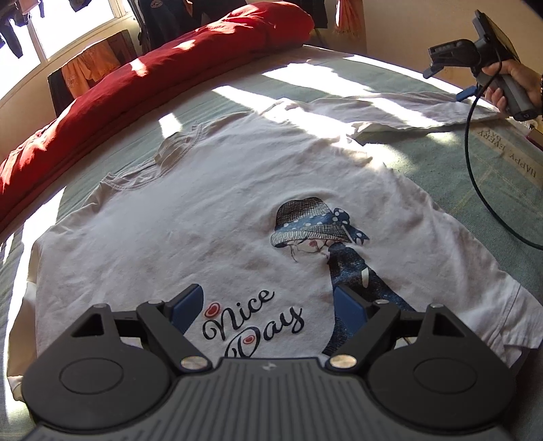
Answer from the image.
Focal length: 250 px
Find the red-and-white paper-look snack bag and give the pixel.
I can't answer that: there isn't a red-and-white paper-look snack bag in the photo.
Which is closer to the camera if you compare the surface at (x=219, y=339) and the white T-shirt located at (x=210, y=204)? Answer in a sentence.
The surface at (x=219, y=339) is the nearer one.
Along the viewing direction, how far away is the surface at (x=347, y=307) in inches? Tell me briefly.
About 4.6 in from the camera.
